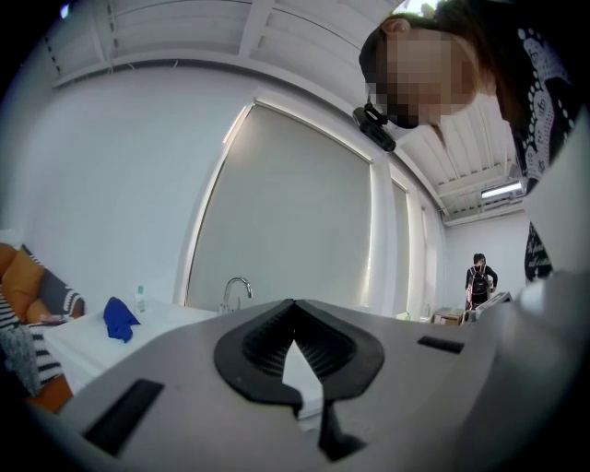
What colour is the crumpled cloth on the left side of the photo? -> Blue
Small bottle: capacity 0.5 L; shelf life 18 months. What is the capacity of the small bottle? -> The small bottle has a capacity of 0.5 L.
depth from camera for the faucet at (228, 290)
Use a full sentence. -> The faucet at (228, 290) appears at a camera distance of 56.7cm.
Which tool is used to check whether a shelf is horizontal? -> A spirit level
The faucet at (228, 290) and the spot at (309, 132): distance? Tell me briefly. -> Straight-line distance, the faucet at (228, 290) to the spot at (309, 132): 155.4cm.
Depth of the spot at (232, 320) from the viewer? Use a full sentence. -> The range from the camera to the spot at (232, 320) is 7.3cm.
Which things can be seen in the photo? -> There is a faucet, a crumpled cloth, a small bottle, some cushions, covered windows and two people.
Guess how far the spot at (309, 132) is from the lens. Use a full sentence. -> Seen from the camera, the spot at (309, 132) lies at a depth of 126.4cm.
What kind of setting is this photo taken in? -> It is an indoor room with pale walls and a white beamed ceiling.
